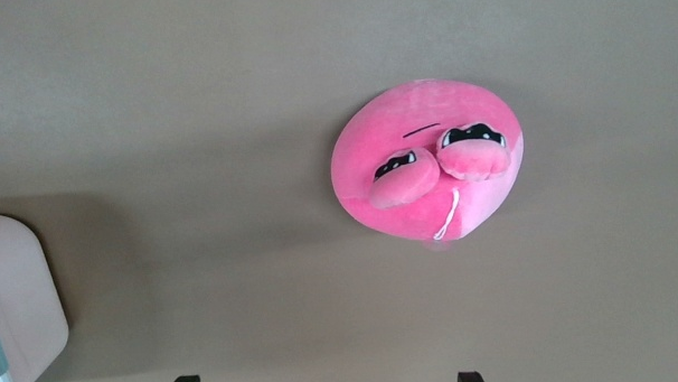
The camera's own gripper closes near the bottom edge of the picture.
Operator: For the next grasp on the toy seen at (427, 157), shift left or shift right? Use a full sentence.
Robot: To grasp the toy seen at (427, 157), the jaws have to slide right.
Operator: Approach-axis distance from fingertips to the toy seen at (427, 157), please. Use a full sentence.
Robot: The approach depth from the fingertips to the toy seen at (427, 157) is about 18.2 centimeters.
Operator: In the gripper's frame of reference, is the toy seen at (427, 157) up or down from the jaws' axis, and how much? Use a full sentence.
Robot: In tool coordinates, the vertical delta from the gripper's pointing axis to the toy seen at (427, 157) is 9.0 centimeters up.
